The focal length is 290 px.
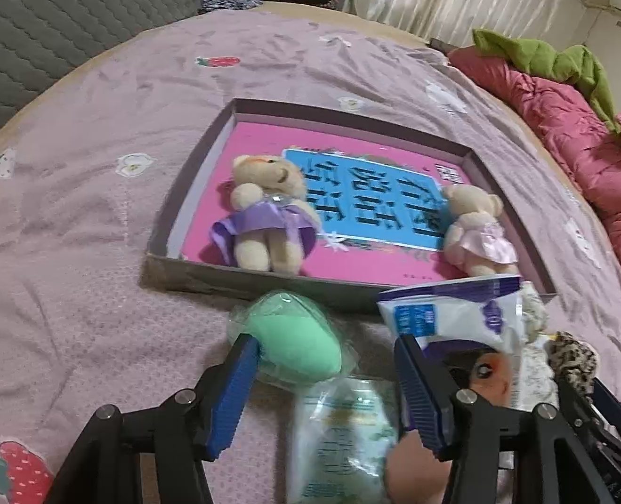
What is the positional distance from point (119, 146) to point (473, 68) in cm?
108.4

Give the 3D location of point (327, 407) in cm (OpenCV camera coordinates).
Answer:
(0.8, 7.6, 12.7)

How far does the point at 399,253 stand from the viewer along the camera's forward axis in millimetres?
213

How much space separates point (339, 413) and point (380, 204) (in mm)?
178

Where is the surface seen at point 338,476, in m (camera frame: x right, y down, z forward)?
(0.011, 0.101, 0.101)

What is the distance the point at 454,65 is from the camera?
0.814m

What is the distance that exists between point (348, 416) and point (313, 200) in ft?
0.541

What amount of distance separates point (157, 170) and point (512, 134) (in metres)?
0.643

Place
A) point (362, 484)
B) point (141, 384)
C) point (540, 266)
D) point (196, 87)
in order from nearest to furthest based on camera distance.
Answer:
1. point (362, 484)
2. point (141, 384)
3. point (540, 266)
4. point (196, 87)

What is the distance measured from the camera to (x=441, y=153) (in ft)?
1.079

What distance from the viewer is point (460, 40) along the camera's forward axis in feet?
6.303

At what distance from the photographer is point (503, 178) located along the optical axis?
343 mm

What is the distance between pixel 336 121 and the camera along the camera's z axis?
0.306m

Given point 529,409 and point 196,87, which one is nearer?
point 529,409

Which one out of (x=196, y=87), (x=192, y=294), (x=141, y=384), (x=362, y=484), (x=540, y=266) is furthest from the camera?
(x=196, y=87)

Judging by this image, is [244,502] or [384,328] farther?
[384,328]

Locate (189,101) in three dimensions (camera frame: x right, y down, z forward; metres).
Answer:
(-0.152, -0.186, 0.300)

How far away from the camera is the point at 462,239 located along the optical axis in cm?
20.1

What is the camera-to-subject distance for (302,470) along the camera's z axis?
4.08 inches

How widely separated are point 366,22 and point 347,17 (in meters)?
0.100

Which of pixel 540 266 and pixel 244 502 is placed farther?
pixel 540 266

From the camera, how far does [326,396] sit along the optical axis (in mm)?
131

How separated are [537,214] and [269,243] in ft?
1.229
